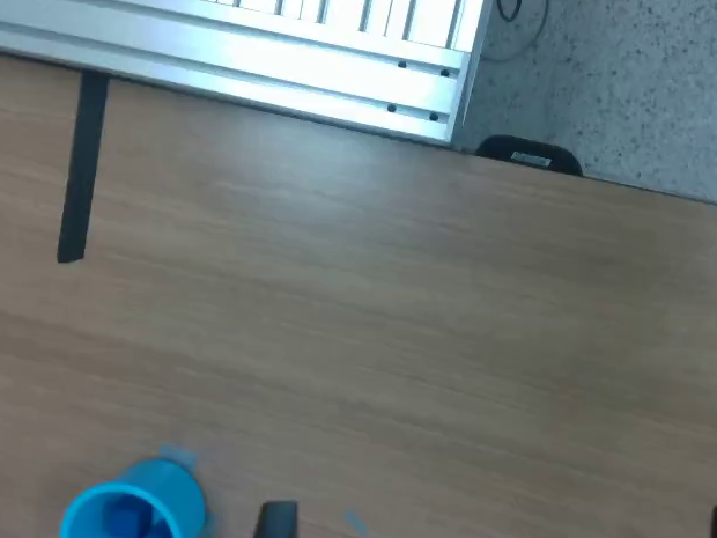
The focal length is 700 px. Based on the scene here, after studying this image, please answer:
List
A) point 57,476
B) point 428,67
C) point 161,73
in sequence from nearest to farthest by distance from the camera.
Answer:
point 428,67 < point 161,73 < point 57,476

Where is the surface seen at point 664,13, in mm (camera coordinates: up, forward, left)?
(427, 1200, -511)

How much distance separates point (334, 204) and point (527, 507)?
0.939 ft

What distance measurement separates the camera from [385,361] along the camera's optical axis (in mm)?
568

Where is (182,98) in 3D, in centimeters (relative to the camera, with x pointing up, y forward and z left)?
(13.5, 56.6, 14.0)

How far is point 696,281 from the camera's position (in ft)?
1.738

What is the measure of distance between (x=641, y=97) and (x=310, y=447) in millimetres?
931

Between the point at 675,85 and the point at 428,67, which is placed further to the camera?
the point at 675,85

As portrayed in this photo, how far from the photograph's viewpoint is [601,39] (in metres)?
1.219

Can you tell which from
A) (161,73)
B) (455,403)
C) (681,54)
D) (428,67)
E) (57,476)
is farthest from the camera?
(681,54)

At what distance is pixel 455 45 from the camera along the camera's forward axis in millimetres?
479

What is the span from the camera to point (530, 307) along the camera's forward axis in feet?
1.798

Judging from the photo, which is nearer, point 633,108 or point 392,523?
point 392,523

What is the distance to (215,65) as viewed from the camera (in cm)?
50.0

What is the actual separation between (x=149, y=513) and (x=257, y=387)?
142mm

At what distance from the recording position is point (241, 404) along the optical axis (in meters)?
0.590

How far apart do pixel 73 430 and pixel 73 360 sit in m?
0.062

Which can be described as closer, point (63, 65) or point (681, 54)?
point (63, 65)

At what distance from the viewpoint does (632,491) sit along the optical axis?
1.818ft

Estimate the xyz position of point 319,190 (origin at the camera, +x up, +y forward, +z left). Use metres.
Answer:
(0.062, 0.560, 0.031)

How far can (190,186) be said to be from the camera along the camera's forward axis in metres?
0.574

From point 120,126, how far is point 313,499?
344 millimetres

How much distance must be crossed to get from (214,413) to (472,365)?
0.219 meters
